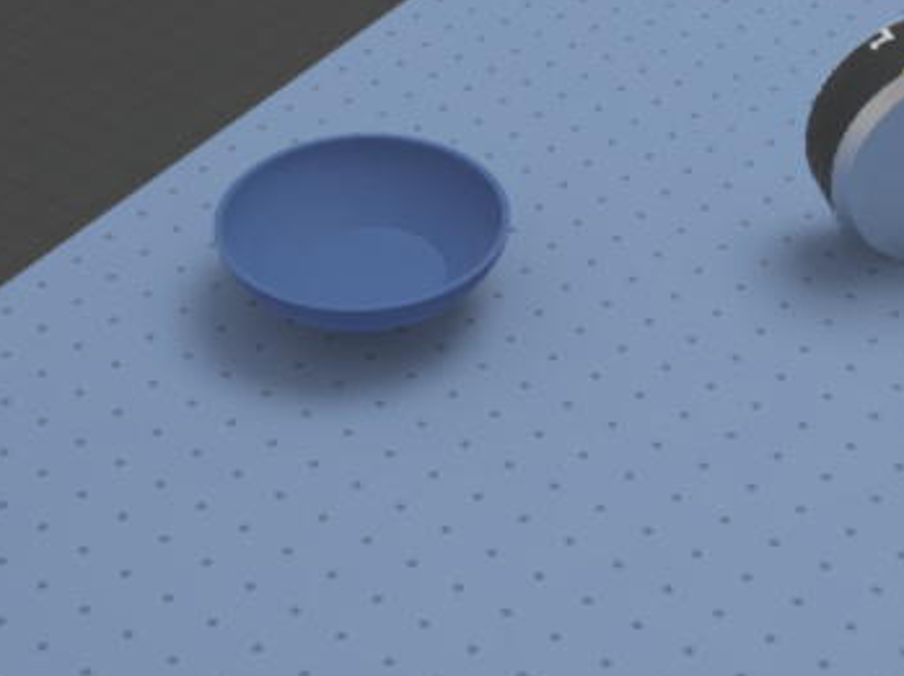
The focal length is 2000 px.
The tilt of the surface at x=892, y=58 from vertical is 59°.
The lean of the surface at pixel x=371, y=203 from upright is 49°.
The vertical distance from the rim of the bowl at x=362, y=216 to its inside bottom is 0.024 metres.
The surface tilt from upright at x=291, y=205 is 44°.
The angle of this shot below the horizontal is 40°.
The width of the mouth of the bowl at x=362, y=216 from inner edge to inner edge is 0.092 metres.
